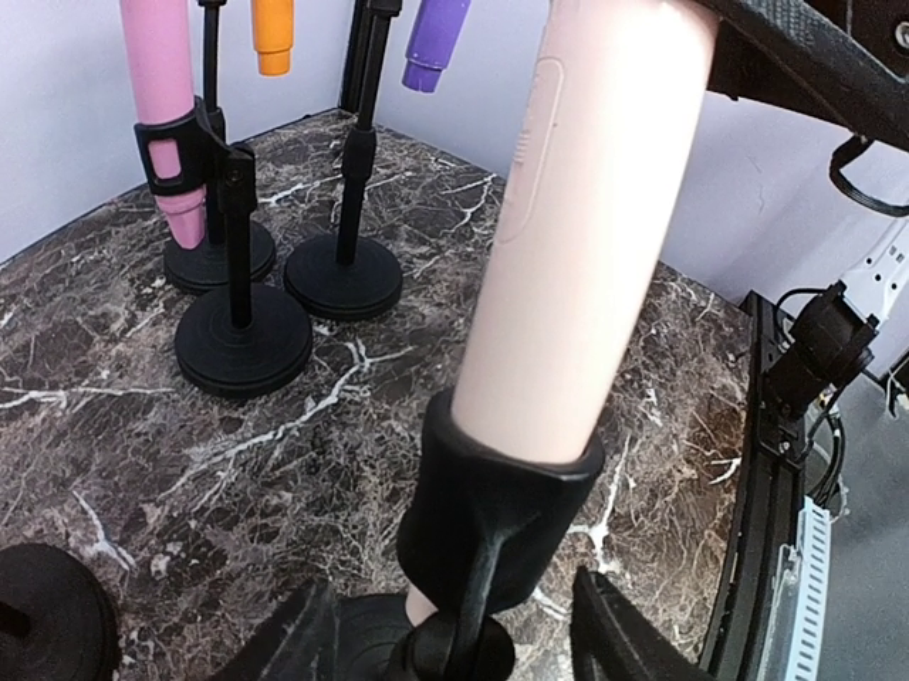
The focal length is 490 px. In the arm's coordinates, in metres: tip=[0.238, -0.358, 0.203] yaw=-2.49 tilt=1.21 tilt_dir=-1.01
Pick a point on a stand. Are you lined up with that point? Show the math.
Stand: at (345, 277)
Spot straight below the gripper: (452, 601)
Gap right in the picture ≈ -0.052 m
Gap up in the picture ≈ 0.305 m
Picture right, in the arm's axes = (cos(yaw), sin(yaw)) = (cos(-2.49), sin(-2.49)) = (-0.795, -0.606)
Picture up, in the arm's axes = (-sin(yaw), cos(yaw)) = (0.606, -0.795)
Move = gap right × picture right + gap up × picture up = -0.052 × (-0.795, -0.606) + 0.305 × (0.606, -0.795) = (0.226, -0.211) m
Target = tip + move = (0.238, -0.358) + (0.226, -0.211) = (0.464, -0.569) m
Distance to move = √(0.226² + (-0.211)²) = 0.309 m
Lined up (within 0.02 m)? 0.309 ≥ 0.02, so no
